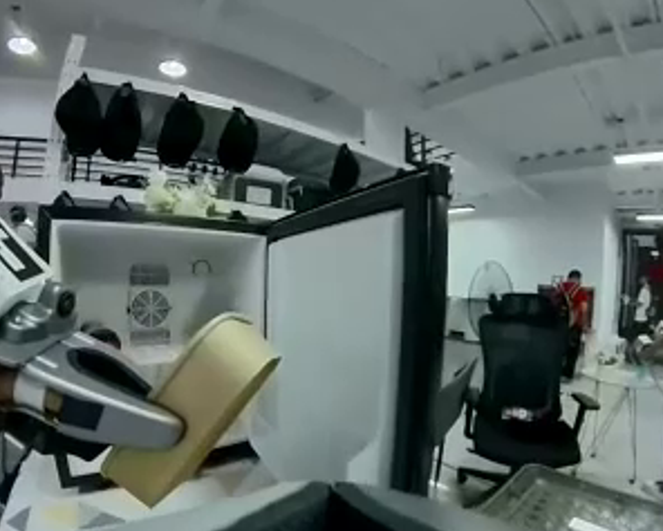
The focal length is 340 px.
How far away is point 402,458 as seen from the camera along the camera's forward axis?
0.968 ft

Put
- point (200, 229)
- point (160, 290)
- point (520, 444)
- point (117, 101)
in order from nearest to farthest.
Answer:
1. point (200, 229)
2. point (160, 290)
3. point (117, 101)
4. point (520, 444)

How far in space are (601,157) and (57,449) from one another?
5175mm

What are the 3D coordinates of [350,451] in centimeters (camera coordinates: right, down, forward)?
(2.3, 22.2, 36.5)

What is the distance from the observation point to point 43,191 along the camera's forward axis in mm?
885

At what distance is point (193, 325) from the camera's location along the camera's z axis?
75.8 cm

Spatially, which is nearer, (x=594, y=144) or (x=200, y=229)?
(x=200, y=229)

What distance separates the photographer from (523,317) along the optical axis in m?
1.674

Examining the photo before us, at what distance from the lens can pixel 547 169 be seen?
4.094 metres

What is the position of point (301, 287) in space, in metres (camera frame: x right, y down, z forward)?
(-0.047, 0.034, 0.519)

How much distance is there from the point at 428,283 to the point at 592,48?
2876 mm

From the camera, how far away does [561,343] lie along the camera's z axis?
152.6 cm

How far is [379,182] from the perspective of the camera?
358mm

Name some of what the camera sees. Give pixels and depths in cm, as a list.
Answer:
- container (175,397): 19.8 cm

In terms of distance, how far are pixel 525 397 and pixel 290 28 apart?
2876 millimetres

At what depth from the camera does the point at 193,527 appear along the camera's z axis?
0.061 metres

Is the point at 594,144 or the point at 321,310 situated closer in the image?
the point at 321,310

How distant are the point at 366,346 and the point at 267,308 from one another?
325 millimetres
